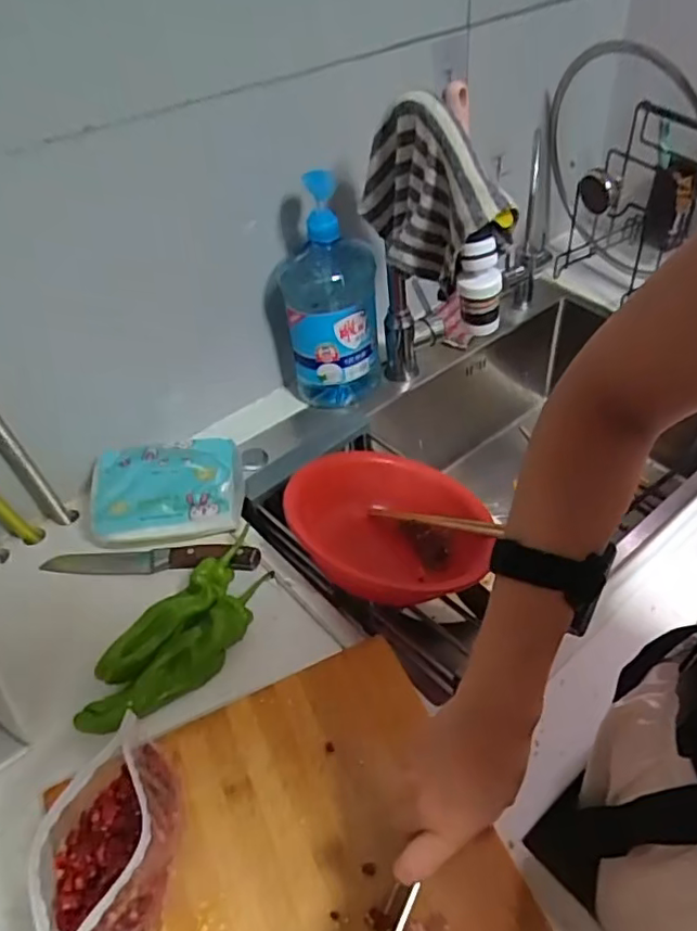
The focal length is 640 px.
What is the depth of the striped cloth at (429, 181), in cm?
61.2
